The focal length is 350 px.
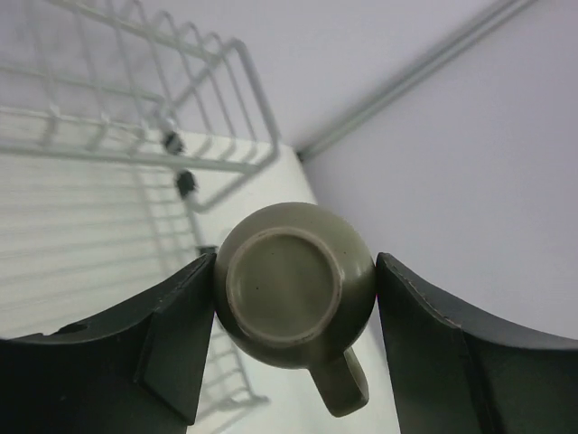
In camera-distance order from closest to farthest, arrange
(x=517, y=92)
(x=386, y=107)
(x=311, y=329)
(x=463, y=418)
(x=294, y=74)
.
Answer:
(x=463, y=418), (x=311, y=329), (x=294, y=74), (x=517, y=92), (x=386, y=107)

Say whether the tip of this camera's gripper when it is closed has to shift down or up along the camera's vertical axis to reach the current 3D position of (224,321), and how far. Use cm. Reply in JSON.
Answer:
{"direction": "down", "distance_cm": 1.8}

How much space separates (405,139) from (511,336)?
73.7cm

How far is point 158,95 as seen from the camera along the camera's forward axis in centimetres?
48.1

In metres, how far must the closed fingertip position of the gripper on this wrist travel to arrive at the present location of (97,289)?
0.35

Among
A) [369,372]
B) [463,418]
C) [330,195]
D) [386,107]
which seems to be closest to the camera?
[463,418]

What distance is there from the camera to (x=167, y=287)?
0.10 metres

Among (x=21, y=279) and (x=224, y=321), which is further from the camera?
(x=21, y=279)

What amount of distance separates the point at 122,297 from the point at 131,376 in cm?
39.7

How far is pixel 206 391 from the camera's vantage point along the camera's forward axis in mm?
449

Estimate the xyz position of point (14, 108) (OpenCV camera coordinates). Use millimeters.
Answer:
(-335, -130, 419)

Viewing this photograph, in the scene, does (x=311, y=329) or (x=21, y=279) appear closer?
(x=311, y=329)

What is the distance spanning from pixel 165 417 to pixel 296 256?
2.30 inches

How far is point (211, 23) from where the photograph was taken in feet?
1.36

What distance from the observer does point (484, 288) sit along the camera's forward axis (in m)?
0.68

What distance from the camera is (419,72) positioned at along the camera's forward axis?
0.71 metres

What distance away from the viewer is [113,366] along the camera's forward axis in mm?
65

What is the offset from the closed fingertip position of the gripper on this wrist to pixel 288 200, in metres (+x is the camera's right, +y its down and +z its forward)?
(-0.012, -0.056, 0.608)

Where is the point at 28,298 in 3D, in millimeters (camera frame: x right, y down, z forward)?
(-270, 82, 355)

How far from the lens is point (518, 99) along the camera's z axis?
0.62 m

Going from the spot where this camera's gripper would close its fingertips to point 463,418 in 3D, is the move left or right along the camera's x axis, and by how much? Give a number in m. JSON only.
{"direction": "right", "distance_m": 0.034}

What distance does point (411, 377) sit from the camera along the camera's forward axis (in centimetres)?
10.0

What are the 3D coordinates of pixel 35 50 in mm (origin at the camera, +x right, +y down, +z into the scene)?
(-268, -174, 362)

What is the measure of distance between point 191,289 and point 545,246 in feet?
2.27

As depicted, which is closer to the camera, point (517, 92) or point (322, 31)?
point (322, 31)

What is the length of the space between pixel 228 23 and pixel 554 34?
0.55m

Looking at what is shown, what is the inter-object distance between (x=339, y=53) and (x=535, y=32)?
348 millimetres
